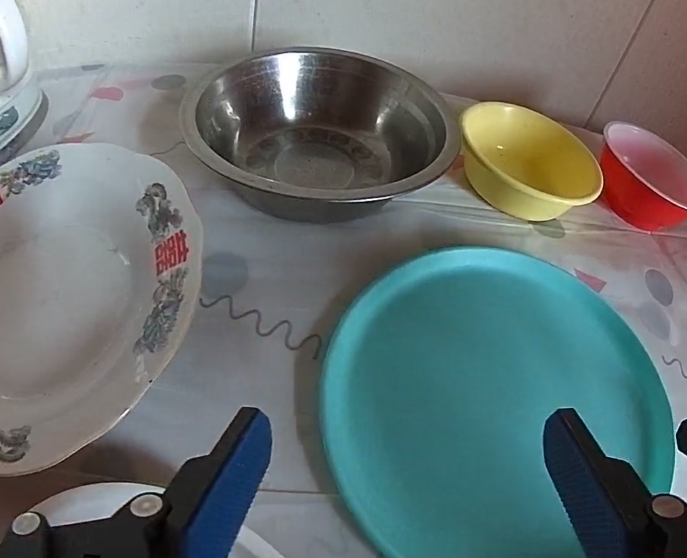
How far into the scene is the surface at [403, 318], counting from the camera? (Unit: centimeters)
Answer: 23.9 centimeters, roughly.
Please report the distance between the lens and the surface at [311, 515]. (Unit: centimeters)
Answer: I'd estimate 17.5 centimeters.
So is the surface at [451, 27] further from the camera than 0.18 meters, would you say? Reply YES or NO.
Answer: YES.
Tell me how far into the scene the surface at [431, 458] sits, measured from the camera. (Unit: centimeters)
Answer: 19.5 centimeters, roughly.
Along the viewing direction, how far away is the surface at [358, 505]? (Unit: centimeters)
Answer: Looks like 17.1 centimeters.
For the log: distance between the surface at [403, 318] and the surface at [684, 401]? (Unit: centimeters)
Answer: Best guess: 19.9 centimeters.
